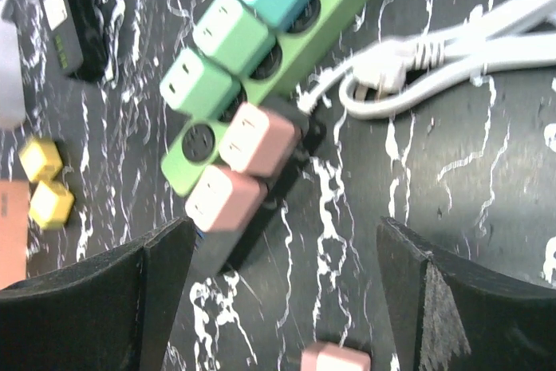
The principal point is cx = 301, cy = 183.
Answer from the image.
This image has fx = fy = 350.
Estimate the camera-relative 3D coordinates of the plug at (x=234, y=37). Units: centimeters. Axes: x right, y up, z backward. -4.6, 10.0, -23.7
